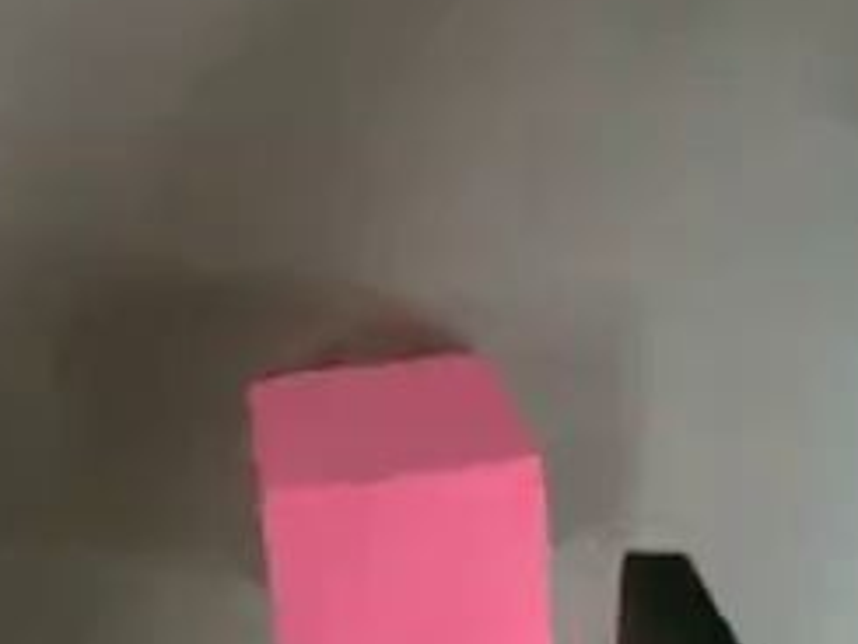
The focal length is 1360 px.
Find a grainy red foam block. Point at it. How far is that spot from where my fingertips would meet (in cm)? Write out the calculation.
Where the fingertips would meet: pixel (228, 572), depth ≈ 15.6 cm
Grainy red foam block: pixel (407, 523), depth ≈ 27.9 cm
Ahead = object depth − fingertip depth = 27.9 − 15.6 = 12.3 cm
Right of the fingertips ≈ 3.0 cm
Down from the fingertips ≈ 3.0 cm
Straight-line distance = √(ahead² + right² + down²) = √(12.3² + 3.0² + 3.0²) = 13.0 cm
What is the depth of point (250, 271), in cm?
33.4
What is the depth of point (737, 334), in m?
0.351
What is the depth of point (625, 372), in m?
0.350
